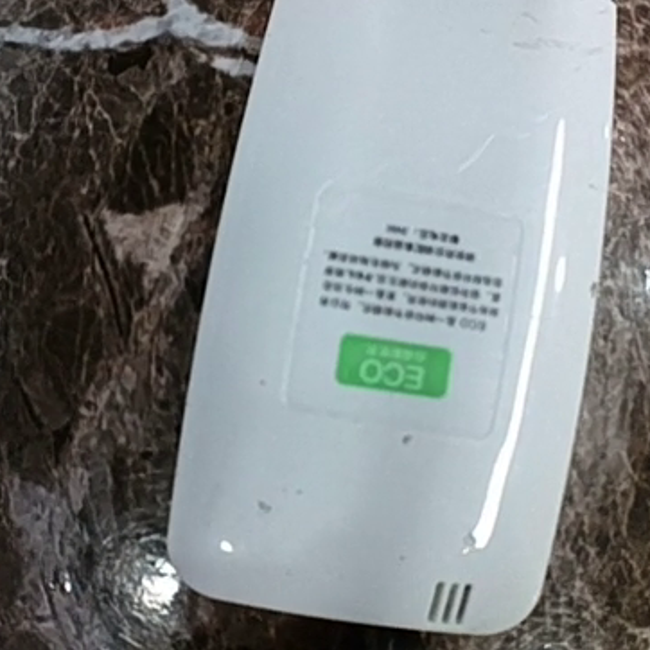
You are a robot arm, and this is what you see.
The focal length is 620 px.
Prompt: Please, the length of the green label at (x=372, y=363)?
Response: Roughly 15 mm.

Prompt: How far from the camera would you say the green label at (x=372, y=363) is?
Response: Looks like 80 mm.

